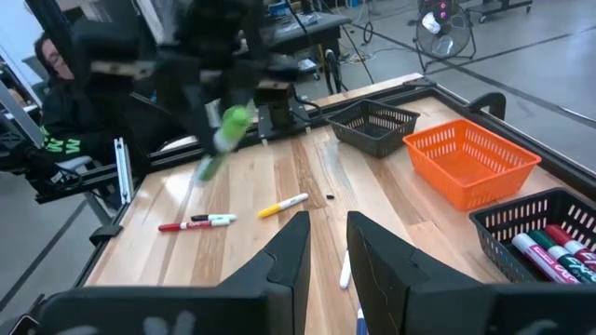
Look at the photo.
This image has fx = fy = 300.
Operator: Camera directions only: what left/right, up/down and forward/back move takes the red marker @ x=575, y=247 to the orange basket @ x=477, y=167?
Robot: 0.5 centimetres to the left, 8.3 centimetres up and 16.4 centimetres forward
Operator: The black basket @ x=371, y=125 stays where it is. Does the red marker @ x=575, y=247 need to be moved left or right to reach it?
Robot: left
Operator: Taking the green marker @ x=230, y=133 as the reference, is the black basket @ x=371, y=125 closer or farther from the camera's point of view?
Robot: farther
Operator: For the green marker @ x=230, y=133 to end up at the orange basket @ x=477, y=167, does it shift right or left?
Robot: right
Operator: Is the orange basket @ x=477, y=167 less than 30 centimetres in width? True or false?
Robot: true
